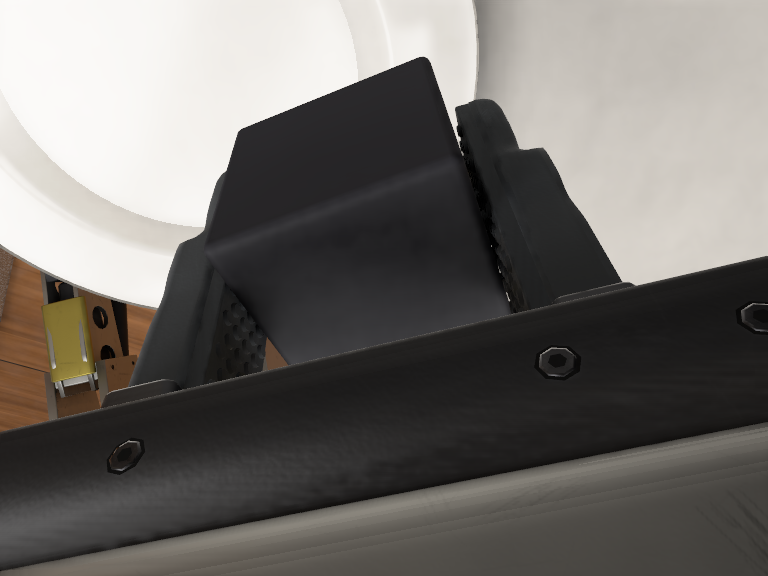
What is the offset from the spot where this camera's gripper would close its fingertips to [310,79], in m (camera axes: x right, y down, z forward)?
(-0.025, -0.055, 0.086)

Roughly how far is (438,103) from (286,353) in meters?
0.060

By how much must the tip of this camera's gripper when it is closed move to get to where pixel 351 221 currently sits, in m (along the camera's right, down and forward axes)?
(0.000, 0.020, -0.049)

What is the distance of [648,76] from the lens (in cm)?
24.7

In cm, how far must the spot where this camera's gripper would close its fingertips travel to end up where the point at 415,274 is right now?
5.1

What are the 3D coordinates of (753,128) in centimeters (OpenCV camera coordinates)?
(17.4, -7.5, 26.7)

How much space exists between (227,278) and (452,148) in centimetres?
4.8

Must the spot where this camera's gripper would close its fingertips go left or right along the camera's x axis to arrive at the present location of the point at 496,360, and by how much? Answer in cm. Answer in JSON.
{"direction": "right", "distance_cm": 1.8}

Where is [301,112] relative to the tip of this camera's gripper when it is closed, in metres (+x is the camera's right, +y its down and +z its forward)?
(-0.014, -0.009, -0.018)

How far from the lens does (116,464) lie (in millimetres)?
65

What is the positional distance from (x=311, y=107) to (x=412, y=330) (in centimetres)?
5.7

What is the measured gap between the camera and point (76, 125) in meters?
0.242

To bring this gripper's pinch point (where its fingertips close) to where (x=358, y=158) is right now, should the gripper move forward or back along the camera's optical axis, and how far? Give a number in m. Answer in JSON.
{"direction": "back", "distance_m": 0.044}

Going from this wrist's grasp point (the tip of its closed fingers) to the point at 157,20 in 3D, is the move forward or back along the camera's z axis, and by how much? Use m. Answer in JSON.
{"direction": "forward", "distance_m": 0.067}

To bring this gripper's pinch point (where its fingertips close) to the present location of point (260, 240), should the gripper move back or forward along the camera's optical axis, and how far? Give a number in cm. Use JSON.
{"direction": "back", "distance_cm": 4.8}

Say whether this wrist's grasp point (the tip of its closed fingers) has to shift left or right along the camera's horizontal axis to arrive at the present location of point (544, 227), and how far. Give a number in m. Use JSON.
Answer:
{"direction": "right", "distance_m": 0.033}

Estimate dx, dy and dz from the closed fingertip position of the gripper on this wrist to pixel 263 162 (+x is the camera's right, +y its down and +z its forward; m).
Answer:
(-0.020, 0.005, -0.030)

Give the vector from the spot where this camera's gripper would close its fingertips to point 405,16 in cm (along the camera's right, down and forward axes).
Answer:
(1.4, -6.9, 6.1)

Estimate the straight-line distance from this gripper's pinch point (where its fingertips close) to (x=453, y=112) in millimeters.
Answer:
101

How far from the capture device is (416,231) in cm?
10.2
